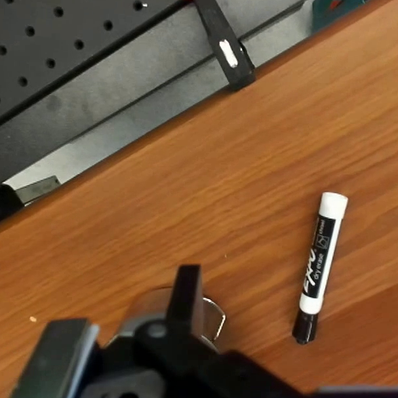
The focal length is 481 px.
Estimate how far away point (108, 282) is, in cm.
38.6
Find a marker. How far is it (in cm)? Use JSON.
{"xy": [320, 257], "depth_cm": 36.2}
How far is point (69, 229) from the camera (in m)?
0.376
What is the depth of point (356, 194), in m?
0.360
